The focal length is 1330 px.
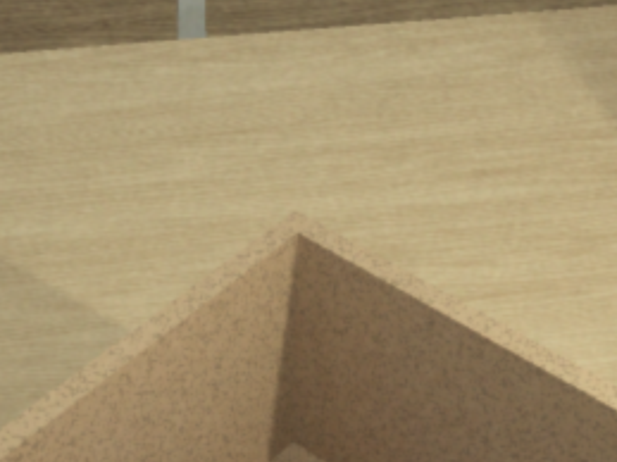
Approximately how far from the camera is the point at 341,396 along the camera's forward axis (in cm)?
75.2

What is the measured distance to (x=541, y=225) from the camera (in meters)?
0.977

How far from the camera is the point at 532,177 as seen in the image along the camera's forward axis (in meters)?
1.020

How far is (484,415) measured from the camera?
0.677 meters

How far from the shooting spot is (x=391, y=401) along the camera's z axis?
723 millimetres

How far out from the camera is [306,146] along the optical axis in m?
1.043

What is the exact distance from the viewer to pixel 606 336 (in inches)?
35.01
